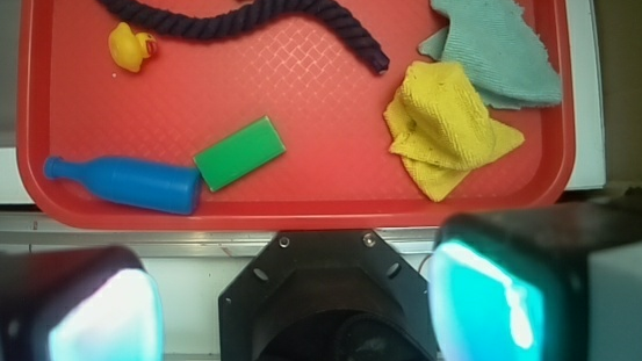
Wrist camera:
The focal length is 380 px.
If this photo were flipped upside down, would the yellow round toy appear below the blue bottle at pixel (130,183)?
yes
If the green block at pixel (239,152) stays put and the yellow round toy is nudged so they separate, which way is the yellow round toy nudged, left or right, as the camera sees it?
left
Which side of the yellow round toy, left or right from the camera's view, can a gripper come in from sideways with no risk of bumping the green block at pixel (239,152)?
left
